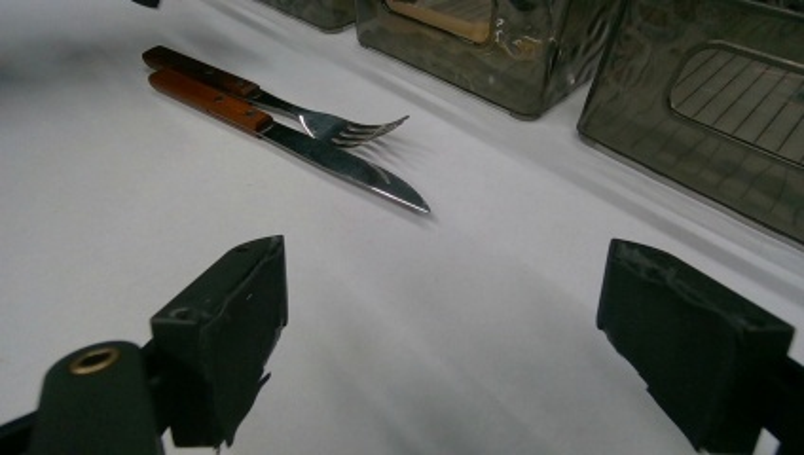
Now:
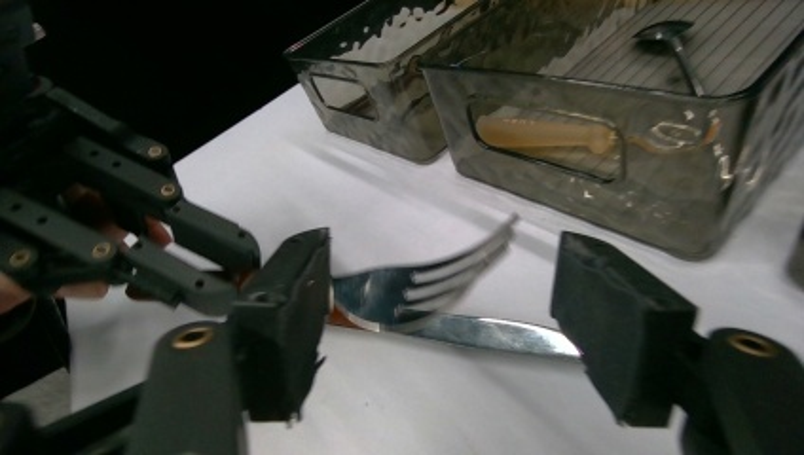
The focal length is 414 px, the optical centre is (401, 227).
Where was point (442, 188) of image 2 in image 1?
[343, 52]
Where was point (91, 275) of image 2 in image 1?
moved
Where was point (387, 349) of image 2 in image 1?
[275, 152]
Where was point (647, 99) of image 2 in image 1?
out of view
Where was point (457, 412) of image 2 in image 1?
[332, 192]
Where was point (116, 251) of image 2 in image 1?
moved
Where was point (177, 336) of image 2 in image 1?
on the gripper
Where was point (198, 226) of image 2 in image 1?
moved
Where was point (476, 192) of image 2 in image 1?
[373, 60]
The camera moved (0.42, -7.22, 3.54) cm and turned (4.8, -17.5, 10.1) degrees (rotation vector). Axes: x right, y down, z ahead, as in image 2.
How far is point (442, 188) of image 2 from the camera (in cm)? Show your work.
In image 1: (343, 52)
Lens distortion: small
Without the rotation = (343, 52) rotated by (-4.8, 17.5, -10.1) degrees = (444, 94)
Parallax in y = 94 − 188 = -94 px
Pixels from centre = 94 − 227 = -133 px
Depth = (focal length × move down − pixels from centre × move ahead) ÷ parallax = (414 × (-7.22) − (-133) × 3.54) ÷ (-94) = (-2989.08 − (-470.82)) ÷ (-94) = -2518.26 ÷ (-94) = 26.8 cm
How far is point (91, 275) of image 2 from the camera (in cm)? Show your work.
In image 1: it moved, so can't triangulate
Depth ≈ 14.5 cm
